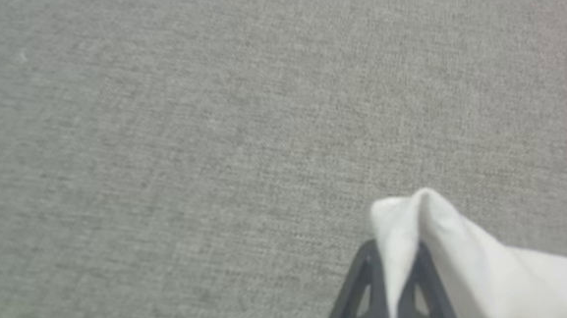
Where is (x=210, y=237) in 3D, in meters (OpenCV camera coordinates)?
(-0.018, 0.020, 0.127)

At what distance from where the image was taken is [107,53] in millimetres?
180

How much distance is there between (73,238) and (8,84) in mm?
66

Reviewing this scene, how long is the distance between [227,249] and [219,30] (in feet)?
0.308

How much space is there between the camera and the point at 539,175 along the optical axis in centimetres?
13.5

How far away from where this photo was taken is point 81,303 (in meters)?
0.118

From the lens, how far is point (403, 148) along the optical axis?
0.474 ft

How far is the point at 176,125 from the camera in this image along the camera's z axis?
15.5 cm

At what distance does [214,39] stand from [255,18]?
20 millimetres

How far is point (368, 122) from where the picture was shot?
0.502 feet

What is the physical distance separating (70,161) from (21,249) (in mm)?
28

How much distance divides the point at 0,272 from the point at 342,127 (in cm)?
9.4

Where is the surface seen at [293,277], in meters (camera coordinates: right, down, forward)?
(0.002, 0.029, 0.118)

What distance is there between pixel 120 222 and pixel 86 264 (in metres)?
0.013

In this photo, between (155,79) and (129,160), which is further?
(155,79)

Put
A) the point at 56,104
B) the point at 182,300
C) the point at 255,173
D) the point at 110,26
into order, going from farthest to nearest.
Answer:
the point at 110,26
the point at 56,104
the point at 255,173
the point at 182,300

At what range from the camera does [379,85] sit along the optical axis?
0.540 ft

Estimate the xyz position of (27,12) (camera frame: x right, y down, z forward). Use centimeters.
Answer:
(-8.8, -5.1, 20.0)

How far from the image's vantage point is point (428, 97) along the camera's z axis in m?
0.161

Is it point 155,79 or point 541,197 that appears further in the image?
point 155,79

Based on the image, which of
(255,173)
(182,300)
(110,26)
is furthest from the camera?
(110,26)

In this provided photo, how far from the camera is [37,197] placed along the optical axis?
0.457 feet
